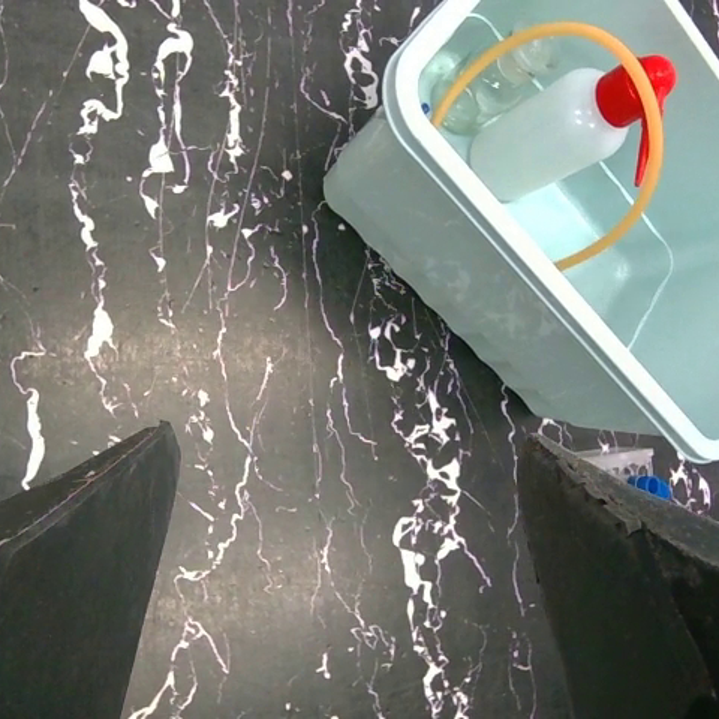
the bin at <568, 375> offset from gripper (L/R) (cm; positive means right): 13.3
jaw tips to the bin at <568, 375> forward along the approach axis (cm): 16.5
